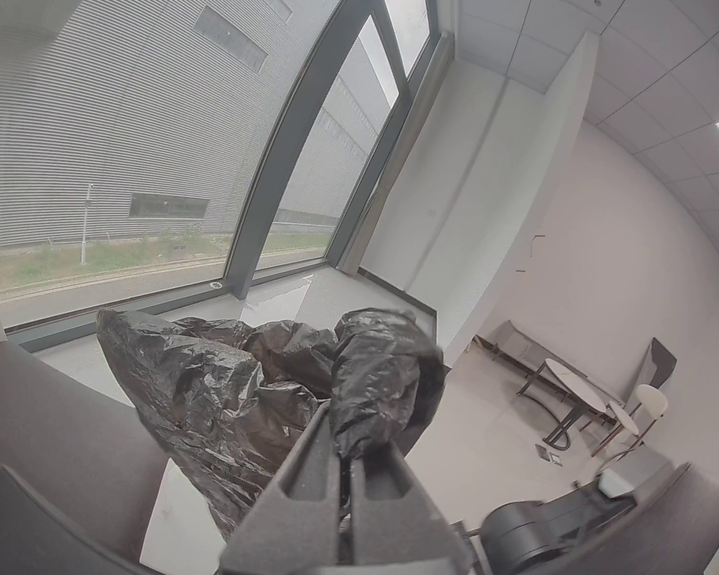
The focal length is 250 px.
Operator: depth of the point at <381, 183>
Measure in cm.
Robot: The depth is 248.9 centimeters.
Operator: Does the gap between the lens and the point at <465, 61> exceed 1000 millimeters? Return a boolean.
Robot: true
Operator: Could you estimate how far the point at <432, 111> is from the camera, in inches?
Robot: Around 93.8 inches.
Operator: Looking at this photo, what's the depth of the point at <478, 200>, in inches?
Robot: It's about 97.5 inches away.
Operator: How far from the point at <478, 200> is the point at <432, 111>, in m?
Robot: ~1.135 meters
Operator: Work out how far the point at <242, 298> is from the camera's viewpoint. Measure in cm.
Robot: Looks like 141.6 centimeters.
